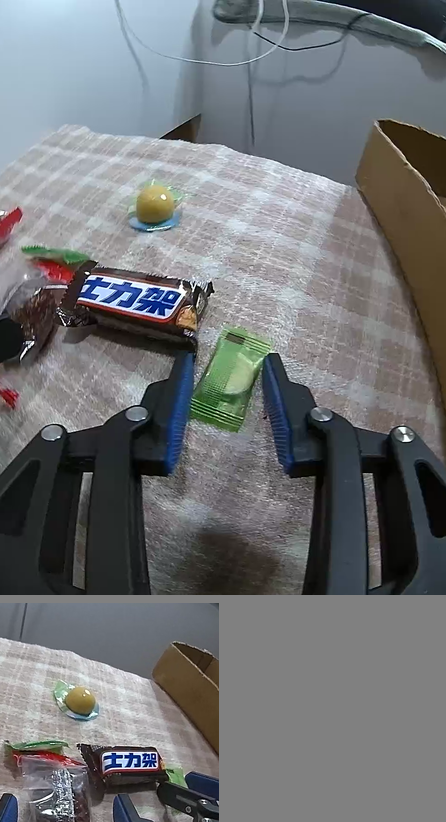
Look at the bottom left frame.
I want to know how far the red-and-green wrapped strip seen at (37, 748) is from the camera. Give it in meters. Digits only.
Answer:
0.155
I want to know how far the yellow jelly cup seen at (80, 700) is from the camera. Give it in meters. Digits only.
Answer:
0.208
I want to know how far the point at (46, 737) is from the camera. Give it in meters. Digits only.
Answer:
0.179
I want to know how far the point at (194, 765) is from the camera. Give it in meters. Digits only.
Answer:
0.238
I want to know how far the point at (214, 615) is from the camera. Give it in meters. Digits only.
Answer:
0.673
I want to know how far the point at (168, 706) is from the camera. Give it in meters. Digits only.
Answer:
0.307
